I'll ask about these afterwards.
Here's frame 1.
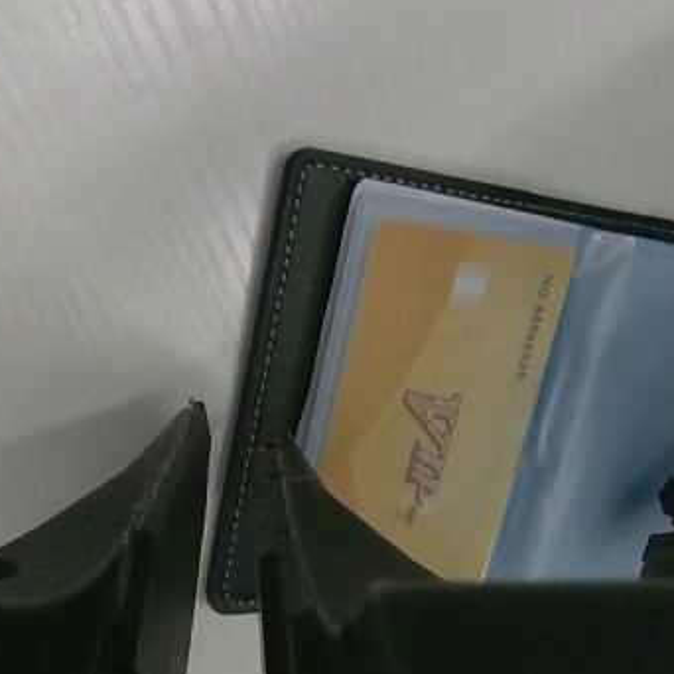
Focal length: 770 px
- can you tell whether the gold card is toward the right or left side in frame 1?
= right
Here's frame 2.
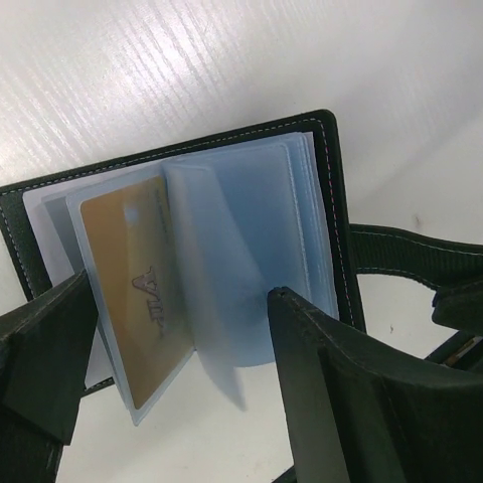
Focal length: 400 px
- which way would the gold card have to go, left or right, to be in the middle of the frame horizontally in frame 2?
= right
